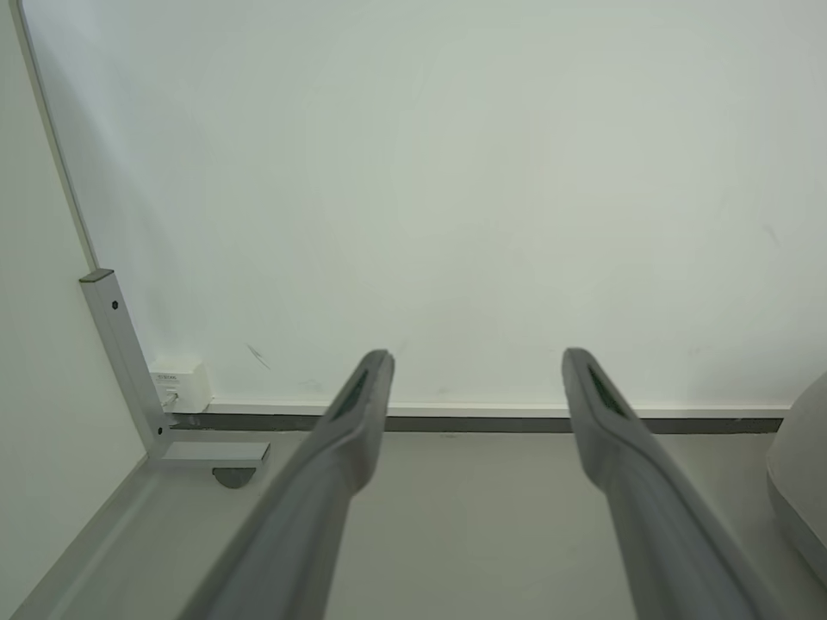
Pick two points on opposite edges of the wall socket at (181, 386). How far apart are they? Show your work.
Physical span ≈ 10.0 cm
Edges: (181, 357), (181, 412)
Span in the image = 412 - 357 = 55 px
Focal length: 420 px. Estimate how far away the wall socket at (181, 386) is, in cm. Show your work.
Distance = focal length * physical span / span in the image = 420 * 10.0 / 55 = 76.4 cm
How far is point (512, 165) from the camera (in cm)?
62.4
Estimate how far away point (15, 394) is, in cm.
42.6
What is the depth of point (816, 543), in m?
0.544
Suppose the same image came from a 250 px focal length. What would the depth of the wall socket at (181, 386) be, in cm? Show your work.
Distance = focal length * physical span / span in the image = 250 * 10.0 / 55 = 45.5 cm
